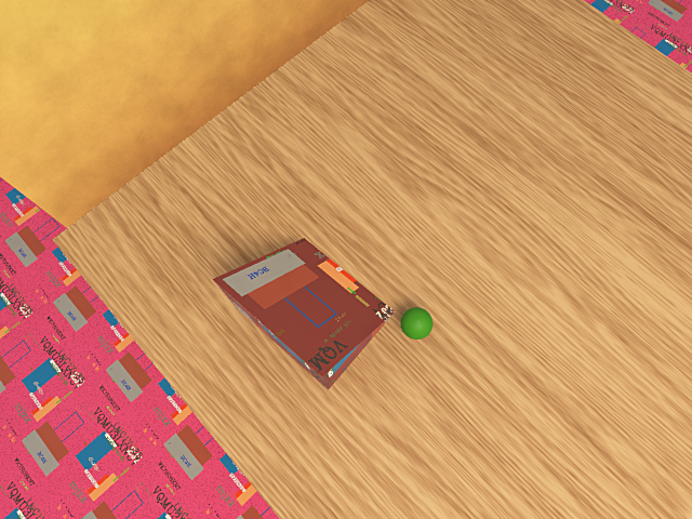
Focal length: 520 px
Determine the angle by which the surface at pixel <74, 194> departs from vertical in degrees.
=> 0
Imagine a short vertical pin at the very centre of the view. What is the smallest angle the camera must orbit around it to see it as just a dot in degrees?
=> 20
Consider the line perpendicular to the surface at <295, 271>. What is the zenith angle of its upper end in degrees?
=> 43
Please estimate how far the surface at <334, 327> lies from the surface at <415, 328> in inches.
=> 4
